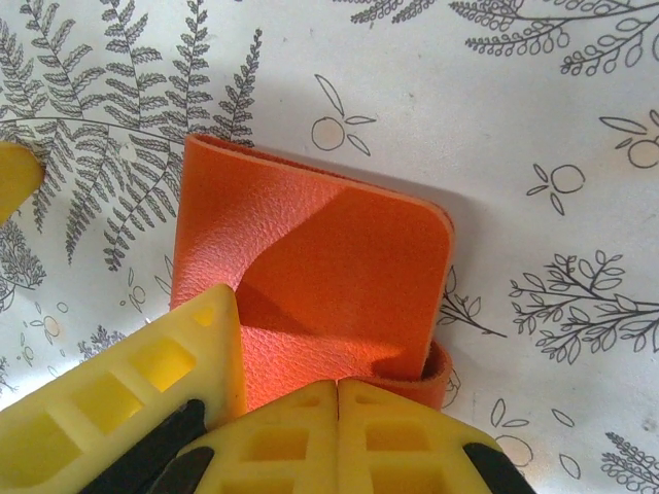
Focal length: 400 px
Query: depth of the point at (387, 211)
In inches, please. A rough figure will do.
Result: I'd say 3 inches.
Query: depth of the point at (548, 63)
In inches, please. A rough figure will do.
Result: I'd say 3 inches.
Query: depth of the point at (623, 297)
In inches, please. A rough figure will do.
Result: I'd say 3 inches.
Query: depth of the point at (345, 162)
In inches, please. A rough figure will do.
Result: I'd say 4 inches.
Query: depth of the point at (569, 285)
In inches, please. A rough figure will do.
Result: I'd say 3 inches.
